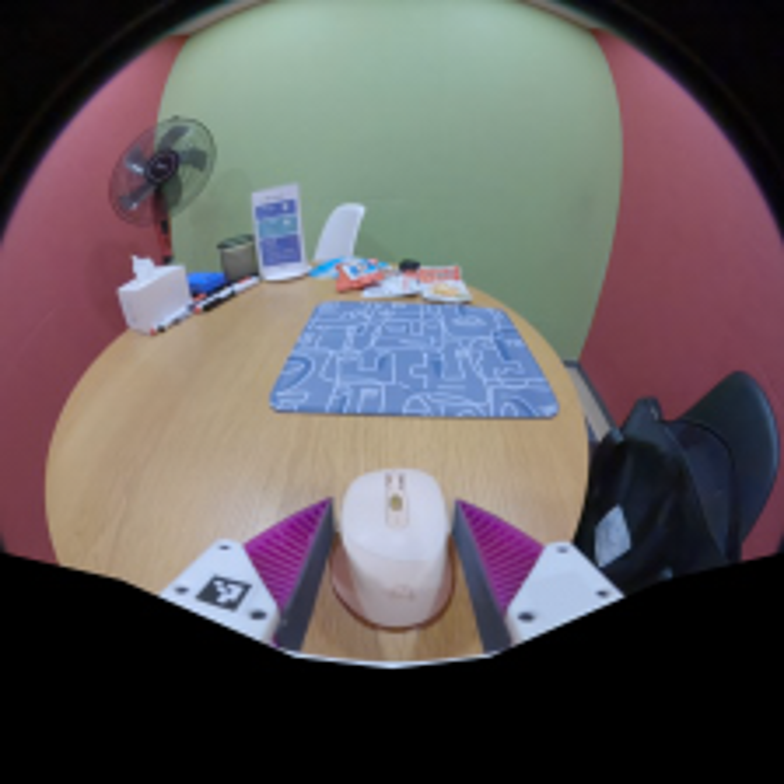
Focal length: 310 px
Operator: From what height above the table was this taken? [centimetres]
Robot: 20.1 cm
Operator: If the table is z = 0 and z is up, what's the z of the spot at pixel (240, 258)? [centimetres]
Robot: 5.5 cm
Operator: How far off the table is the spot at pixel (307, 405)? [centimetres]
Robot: 0.0 cm
